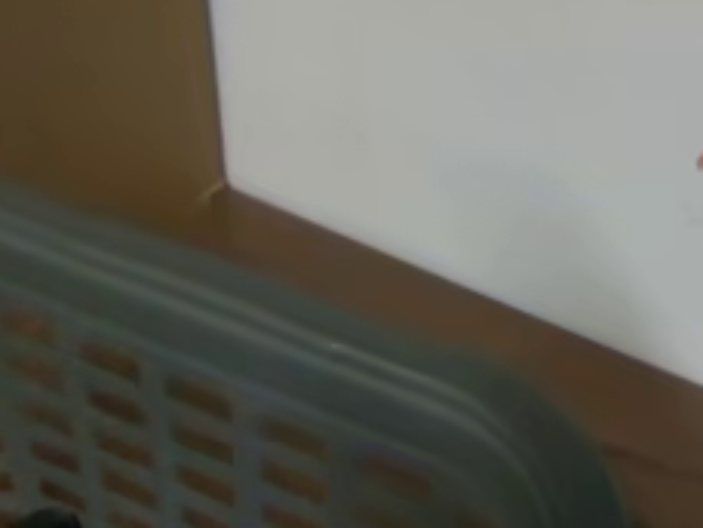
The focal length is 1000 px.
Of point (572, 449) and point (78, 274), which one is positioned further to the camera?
point (78, 274)

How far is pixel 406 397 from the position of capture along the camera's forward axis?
0.966 ft

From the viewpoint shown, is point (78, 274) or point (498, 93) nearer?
point (78, 274)

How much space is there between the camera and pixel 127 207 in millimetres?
706

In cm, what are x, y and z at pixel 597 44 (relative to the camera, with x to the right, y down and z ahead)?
(13.8, -12.4, 54.2)

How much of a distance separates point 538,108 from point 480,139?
51mm

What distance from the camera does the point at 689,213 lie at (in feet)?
1.883

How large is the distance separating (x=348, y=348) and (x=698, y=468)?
15.01 inches

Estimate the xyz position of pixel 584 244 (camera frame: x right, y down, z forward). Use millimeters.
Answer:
(152, -13, 635)

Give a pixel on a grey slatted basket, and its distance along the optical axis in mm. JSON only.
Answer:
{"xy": [161, 422], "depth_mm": 357}

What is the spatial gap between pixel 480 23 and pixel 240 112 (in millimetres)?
224

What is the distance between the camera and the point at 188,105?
713 mm

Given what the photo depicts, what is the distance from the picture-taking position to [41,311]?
35.3cm

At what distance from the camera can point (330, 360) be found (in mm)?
303

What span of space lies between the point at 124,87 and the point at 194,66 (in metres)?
0.064

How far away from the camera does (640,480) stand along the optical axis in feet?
1.955

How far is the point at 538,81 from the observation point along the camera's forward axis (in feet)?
1.901

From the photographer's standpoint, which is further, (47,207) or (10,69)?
(10,69)
